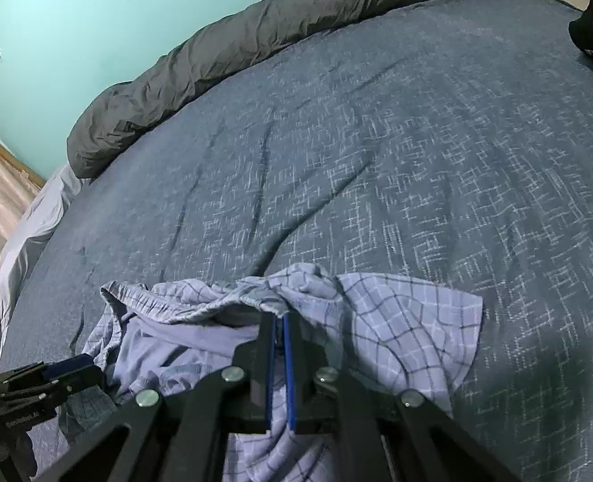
> If I'm looking through this camera, how far away is the pale blue checked cotton shorts located at [402, 328] in centimetres? Leave out the unit.
12.3
> Depth-wise, the blue patterned bedspread located at [411, 159] or the point at [415, 253]: which comes first?
point at [415, 253]
> What's the depth to the point at [208, 181] in centimetres? Leave out the unit.
32.9
> Say the depth of the point at [167, 229]. (in centimetres) Leave out the unit.
30.3
> The point at [169, 160]: how much farther than the point at [332, 186] in centimetres? Leave out the unit.
25.5
> How far does the camera sit from the point at [183, 185] in centimetres? Leave out the unit.
35.7
